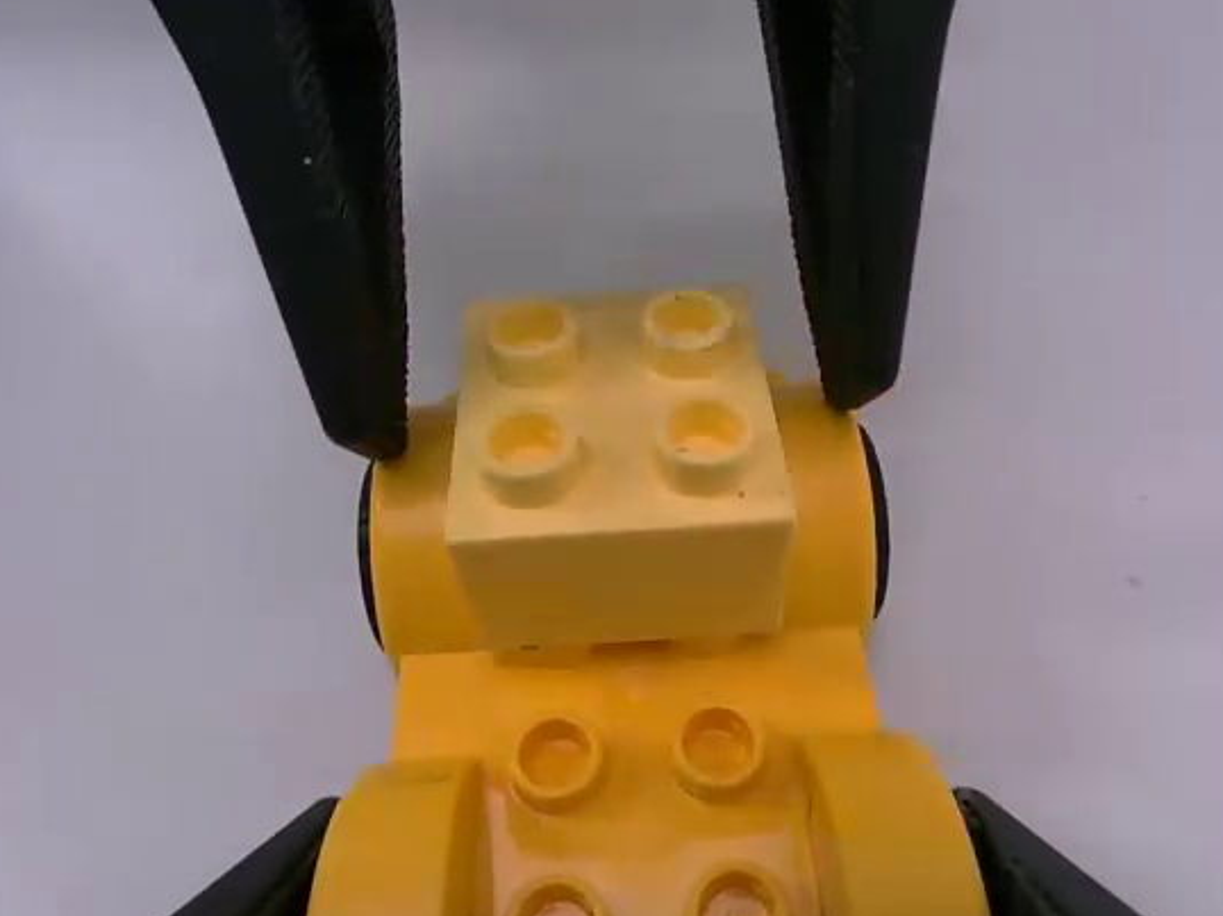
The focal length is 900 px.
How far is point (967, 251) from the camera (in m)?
0.168
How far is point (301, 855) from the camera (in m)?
0.078
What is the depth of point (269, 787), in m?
0.112
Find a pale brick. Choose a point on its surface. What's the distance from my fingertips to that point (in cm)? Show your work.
Where the fingertips would meet: pixel (648, 846), depth ~ 9.5 cm
Pale brick: pixel (621, 476), depth ~ 8.6 cm
Ahead = object depth - fingertip depth = 8.6 - 9.5 = -0.9 cm
Right of the fingertips ~ -0.3 cm
Down from the fingertips ~ -3.9 cm
Total distance = sqrt(ahead**2 + right**2 + down**2) = sqrt((-0.9)**2 + (-0.3)**2 + (-3.9)**2) = 4.0 cm
